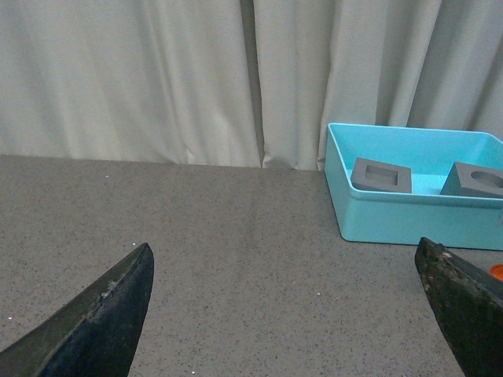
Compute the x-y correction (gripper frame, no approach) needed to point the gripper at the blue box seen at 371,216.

right 16.4 centimetres and down 18.8 centimetres

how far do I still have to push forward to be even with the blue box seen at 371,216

around 29.5 centimetres

